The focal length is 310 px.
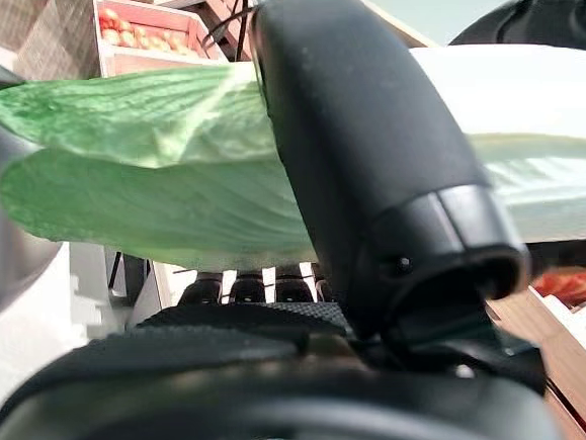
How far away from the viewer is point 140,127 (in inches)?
3.93

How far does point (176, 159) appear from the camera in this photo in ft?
0.32

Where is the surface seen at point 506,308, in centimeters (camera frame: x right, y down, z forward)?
(29.2, 12.1, 43.2)

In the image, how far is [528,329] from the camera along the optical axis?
0.41 m

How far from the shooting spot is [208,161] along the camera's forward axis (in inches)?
3.91

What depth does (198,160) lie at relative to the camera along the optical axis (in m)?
0.10

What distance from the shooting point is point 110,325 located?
0.79 m

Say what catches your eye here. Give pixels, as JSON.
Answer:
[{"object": "cabbage", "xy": [161, 175]}]

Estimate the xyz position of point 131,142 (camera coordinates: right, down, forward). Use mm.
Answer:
(-53, -26, 99)

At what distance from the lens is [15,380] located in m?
0.60

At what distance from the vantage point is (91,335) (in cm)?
74.3
